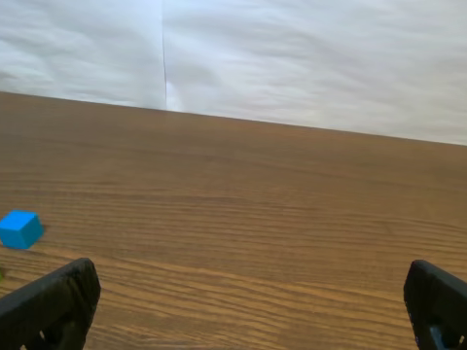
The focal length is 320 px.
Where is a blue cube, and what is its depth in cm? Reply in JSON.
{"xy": [19, 228], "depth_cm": 30.7}
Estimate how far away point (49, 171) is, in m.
0.437
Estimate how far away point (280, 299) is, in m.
0.291
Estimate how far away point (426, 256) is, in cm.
35.6
